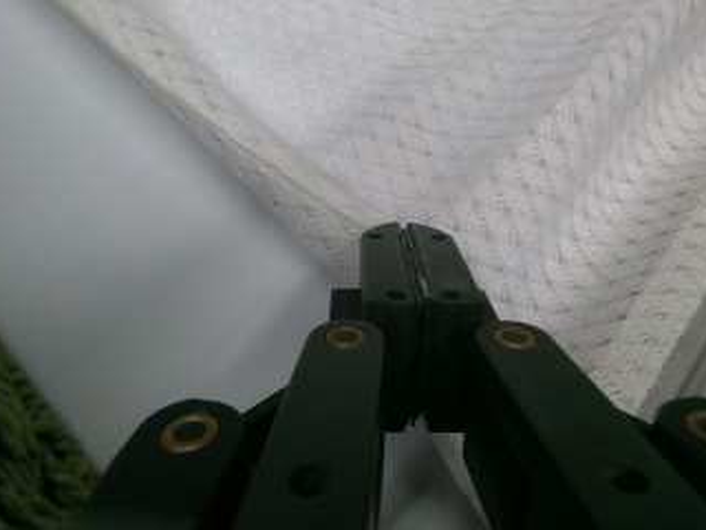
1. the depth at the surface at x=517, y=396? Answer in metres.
0.059
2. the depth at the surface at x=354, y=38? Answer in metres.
0.138
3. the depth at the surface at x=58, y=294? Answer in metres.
0.115
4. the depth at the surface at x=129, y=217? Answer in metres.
0.121
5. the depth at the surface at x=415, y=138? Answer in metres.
0.124
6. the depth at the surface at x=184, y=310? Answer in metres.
0.114
